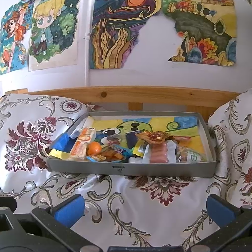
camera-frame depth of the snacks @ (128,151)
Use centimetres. 39.7 centimetres
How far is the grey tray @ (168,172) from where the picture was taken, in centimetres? 33.6 centimetres
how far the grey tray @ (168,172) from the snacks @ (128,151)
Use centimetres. 10.1 centimetres
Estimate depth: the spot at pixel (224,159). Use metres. 0.329 metres
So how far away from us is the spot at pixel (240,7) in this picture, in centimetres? 49.3 centimetres
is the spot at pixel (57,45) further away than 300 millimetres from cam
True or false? true
